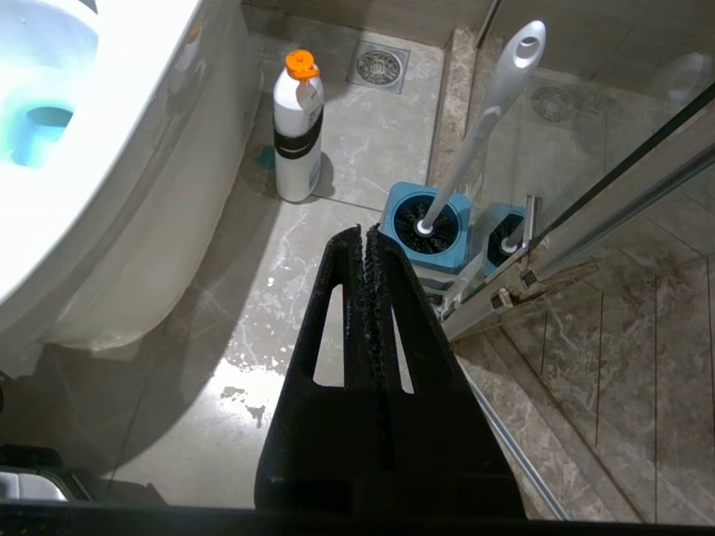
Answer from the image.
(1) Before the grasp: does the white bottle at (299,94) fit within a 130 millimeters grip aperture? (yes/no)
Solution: Yes
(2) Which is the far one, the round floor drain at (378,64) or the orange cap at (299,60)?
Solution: round floor drain
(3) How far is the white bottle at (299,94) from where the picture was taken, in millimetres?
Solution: 518
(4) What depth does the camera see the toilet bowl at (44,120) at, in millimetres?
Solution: 532
